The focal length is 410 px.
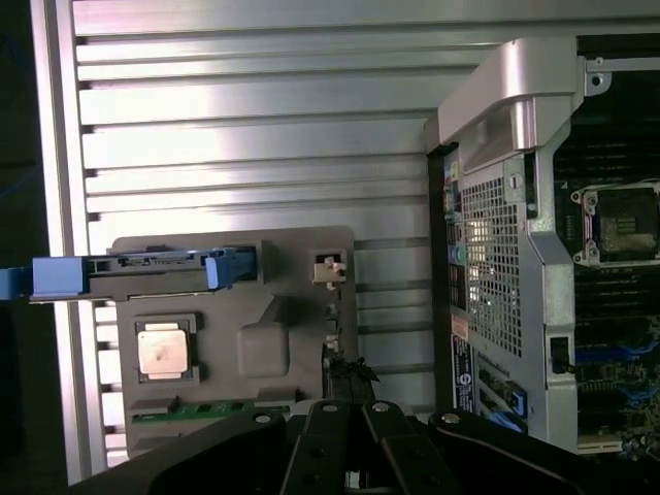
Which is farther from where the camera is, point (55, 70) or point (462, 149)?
point (55, 70)

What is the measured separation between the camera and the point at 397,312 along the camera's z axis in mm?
383

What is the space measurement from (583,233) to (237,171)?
0.320 meters

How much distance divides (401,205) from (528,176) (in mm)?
157

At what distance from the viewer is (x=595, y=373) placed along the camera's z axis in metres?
0.370

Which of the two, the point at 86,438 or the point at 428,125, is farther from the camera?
the point at 86,438

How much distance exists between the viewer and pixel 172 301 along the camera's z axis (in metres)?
0.368

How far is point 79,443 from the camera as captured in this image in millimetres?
377

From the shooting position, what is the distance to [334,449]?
3.40 inches

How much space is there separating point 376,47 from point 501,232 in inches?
8.70

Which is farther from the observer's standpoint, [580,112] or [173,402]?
[173,402]

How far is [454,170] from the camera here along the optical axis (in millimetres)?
339

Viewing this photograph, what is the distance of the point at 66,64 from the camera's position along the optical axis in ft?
1.207

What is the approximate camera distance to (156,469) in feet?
0.259

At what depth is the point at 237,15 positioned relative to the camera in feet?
1.217

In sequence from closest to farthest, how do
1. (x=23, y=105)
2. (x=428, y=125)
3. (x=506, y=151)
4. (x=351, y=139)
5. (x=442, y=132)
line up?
1. (x=506, y=151)
2. (x=442, y=132)
3. (x=428, y=125)
4. (x=351, y=139)
5. (x=23, y=105)

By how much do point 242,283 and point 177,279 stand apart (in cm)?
11.9

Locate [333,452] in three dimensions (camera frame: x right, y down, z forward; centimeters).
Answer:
(0.1, 4.2, 8.5)

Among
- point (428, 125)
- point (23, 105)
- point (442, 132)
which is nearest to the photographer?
point (442, 132)

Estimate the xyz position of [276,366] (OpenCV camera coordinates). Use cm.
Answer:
(-3.0, 6.6, 23.3)

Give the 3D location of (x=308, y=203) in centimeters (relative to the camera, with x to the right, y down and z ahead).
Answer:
(-1.9, -4.5, 37.8)

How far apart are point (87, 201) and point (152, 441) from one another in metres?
0.227

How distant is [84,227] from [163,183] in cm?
8.4
